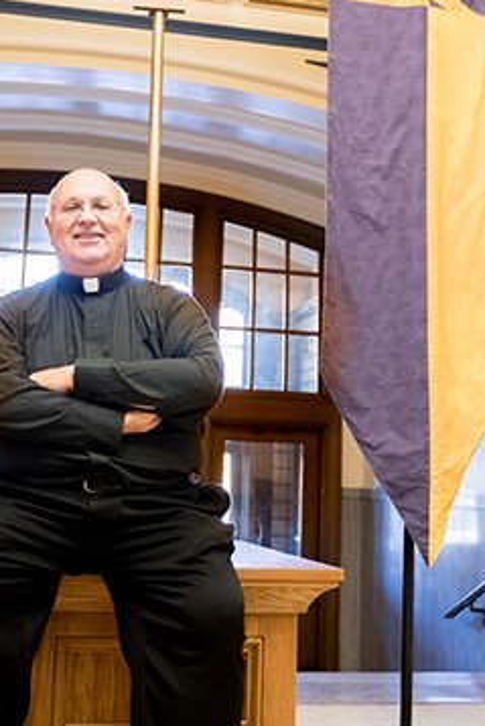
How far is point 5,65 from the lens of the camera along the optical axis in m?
4.67

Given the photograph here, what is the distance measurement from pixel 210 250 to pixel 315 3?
197 cm

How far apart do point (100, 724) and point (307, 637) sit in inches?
190

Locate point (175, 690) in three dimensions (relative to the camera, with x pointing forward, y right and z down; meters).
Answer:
(1.48, -0.11, 0.52)

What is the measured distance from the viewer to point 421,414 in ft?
7.52

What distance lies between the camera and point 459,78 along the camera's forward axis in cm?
246

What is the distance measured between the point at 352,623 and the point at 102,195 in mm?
5173

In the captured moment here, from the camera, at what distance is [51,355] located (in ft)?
5.90

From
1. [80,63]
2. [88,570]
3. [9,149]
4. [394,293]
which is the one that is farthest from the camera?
[9,149]

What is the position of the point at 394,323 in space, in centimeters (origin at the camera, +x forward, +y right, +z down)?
(231, 37, -10)

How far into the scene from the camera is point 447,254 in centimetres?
238

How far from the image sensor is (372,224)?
7.70 feet

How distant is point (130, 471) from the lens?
1.65 metres

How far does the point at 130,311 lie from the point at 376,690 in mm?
1988

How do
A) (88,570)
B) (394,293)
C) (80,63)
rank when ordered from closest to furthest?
(88,570)
(394,293)
(80,63)

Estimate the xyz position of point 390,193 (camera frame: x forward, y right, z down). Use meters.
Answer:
(2.36, 0.37, -0.43)

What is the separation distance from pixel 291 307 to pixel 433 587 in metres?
2.12

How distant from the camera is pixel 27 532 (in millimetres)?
1580

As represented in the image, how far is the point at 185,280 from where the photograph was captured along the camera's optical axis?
254 inches

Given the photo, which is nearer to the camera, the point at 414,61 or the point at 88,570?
the point at 88,570

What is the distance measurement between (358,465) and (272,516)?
707mm

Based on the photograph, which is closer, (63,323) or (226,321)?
(63,323)

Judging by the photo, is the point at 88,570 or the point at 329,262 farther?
the point at 329,262
